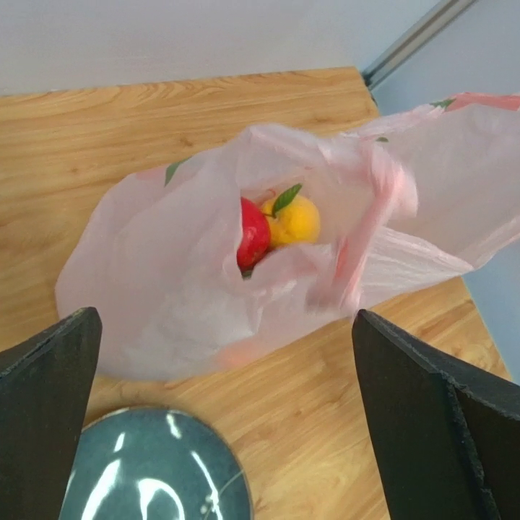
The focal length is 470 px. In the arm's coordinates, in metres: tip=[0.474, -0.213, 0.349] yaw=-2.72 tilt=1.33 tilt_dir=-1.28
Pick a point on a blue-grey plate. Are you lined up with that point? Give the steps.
Blue-grey plate: at (156, 470)
Going straight down, the gripper lands at: (56, 417)
Offset right in the image ≈ 0.095 m
Offset up in the image ≈ -0.043 m
Image right, in the arm's axes = (cos(yaw), sin(yaw)) = (cos(-2.72), sin(-2.72)) = (-0.912, -0.409)
Image up, in the arm's axes = (-sin(yaw), cos(yaw)) = (0.409, -0.912)
Move = offset right × image right + offset up × image up = 0.095 × (-0.912, -0.409) + (-0.043) × (0.409, -0.912) = (-0.104, 0.000) m
Target = tip + move = (0.474, -0.213) + (-0.104, 0.000) = (0.370, -0.213) m
Length of the move = √((-0.104)² + 0.000²) = 0.104 m
Lined up (within 0.02 m)? 0.104 ≥ 0.02, so no
